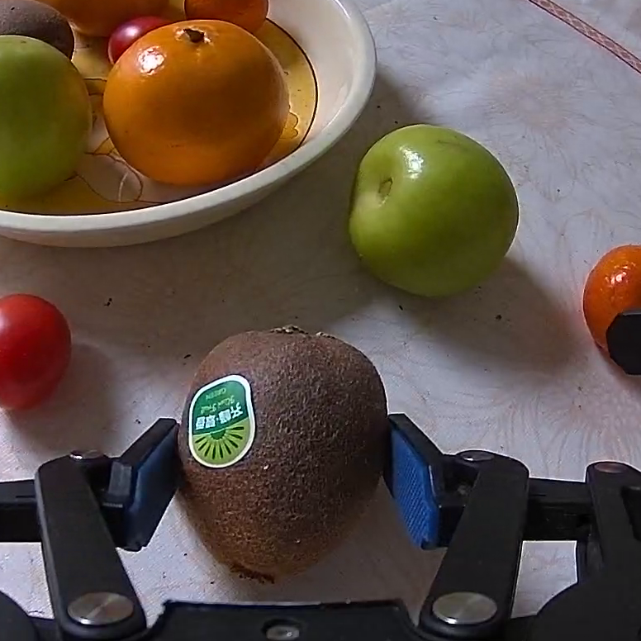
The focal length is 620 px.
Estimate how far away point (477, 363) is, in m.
0.193
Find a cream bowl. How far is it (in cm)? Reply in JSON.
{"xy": [326, 26], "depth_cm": 25.1}
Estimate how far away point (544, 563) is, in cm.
15.4
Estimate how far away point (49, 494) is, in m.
0.090
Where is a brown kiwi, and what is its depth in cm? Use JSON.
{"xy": [281, 491], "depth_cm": 12.3}
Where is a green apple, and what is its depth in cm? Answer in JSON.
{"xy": [432, 223], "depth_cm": 17.5}
